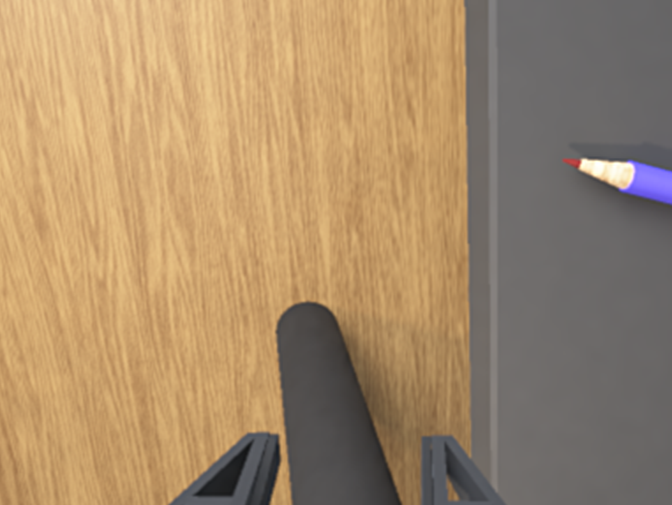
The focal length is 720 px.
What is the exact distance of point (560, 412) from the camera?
0.251 meters

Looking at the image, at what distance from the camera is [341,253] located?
3.308ft

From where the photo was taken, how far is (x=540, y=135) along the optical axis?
0.743 feet

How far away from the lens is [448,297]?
3.414ft

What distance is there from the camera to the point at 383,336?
1.044 metres

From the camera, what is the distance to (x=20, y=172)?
94.2 cm
